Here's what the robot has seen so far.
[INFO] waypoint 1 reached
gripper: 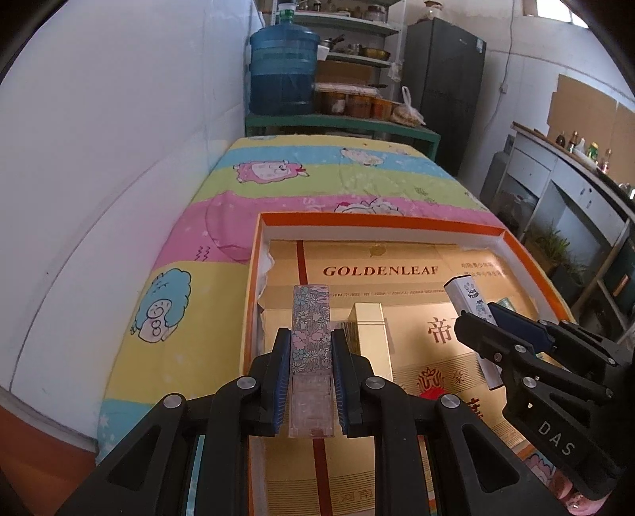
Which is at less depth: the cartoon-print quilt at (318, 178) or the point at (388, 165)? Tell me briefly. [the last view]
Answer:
Going with the cartoon-print quilt at (318, 178).
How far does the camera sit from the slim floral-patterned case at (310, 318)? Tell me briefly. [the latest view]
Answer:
The camera is 4.8 inches from the slim floral-patterned case at (310, 318).
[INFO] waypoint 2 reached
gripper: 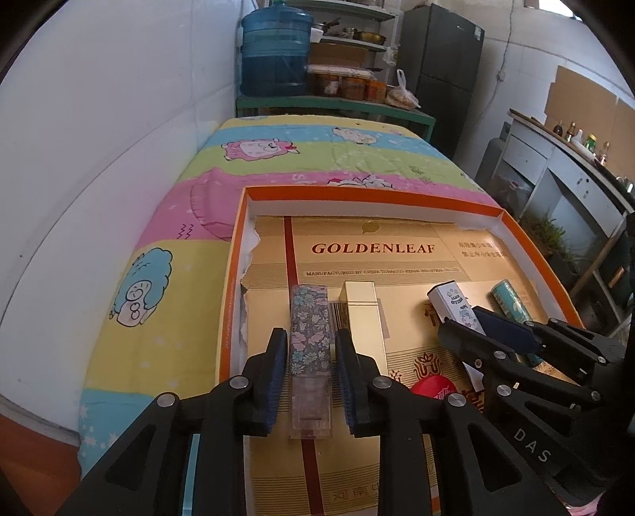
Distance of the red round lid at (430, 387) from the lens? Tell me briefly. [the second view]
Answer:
Estimated at 4.3 inches.
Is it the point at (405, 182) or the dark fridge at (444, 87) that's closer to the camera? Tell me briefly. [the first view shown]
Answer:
The point at (405, 182), I think.
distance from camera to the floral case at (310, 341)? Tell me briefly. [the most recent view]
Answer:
I'd say 4.5 inches.
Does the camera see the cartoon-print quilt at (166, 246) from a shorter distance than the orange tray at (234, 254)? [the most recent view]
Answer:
no
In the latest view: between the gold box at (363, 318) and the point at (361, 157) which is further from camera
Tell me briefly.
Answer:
The point at (361, 157) is deeper.
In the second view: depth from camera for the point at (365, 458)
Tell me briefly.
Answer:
3.7 inches.
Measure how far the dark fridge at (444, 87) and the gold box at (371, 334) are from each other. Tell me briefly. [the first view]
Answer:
~84.5 inches
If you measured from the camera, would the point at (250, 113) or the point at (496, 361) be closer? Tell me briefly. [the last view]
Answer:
I'd say the point at (496, 361).
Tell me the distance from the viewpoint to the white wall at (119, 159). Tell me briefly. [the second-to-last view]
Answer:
5.4 inches.
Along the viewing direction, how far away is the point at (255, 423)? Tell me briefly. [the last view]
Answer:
The depth is 2.5 inches.
